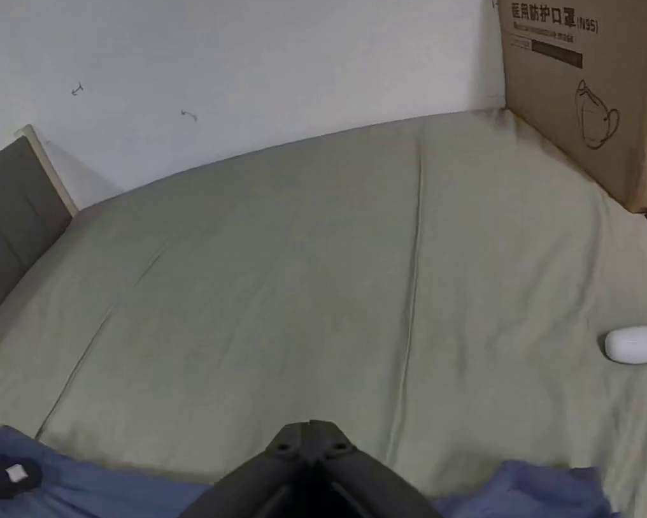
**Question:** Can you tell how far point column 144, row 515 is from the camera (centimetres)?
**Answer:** around 27 cm

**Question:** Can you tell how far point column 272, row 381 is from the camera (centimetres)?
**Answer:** around 38 cm

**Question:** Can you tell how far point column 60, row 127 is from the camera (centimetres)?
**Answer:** around 97 cm

